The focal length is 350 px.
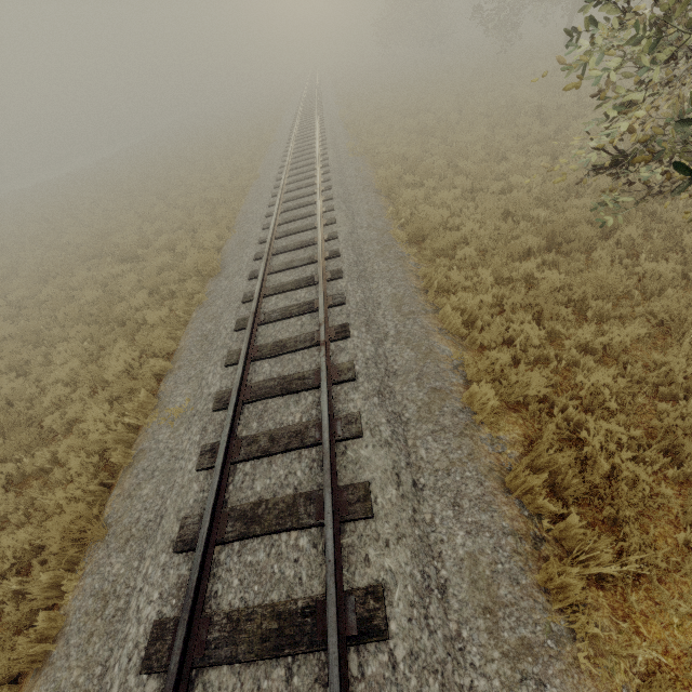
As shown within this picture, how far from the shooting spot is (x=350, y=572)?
11.9ft

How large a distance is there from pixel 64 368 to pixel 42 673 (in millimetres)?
6448

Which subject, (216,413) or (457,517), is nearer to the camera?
(457,517)

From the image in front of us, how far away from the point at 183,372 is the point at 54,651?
433 cm

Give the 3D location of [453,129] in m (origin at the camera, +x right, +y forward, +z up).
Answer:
(4.96, 15.95, 10.00)

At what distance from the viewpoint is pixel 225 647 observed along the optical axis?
11.1 feet

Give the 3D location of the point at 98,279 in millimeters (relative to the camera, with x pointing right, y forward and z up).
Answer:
(-8792, 12312, 2366)

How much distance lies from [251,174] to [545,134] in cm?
1353

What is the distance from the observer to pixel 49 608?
4848mm

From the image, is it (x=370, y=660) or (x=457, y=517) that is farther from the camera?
(x=457, y=517)

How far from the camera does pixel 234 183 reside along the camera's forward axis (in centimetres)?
1778

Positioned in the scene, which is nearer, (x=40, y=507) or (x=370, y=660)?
(x=370, y=660)

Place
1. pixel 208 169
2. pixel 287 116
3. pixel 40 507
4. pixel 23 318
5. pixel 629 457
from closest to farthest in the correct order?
pixel 629 457 < pixel 40 507 < pixel 23 318 < pixel 208 169 < pixel 287 116

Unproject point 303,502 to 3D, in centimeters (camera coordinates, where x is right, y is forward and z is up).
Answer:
(-53, 426, -192)

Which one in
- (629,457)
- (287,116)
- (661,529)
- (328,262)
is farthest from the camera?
(287,116)

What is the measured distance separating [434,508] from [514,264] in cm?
558

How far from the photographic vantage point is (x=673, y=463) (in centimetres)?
423

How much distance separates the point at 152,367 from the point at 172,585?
509 centimetres

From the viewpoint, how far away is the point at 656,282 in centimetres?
608

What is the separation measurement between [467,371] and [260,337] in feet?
13.4

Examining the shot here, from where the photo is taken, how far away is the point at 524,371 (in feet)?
17.3

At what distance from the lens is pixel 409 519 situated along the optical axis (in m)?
3.94
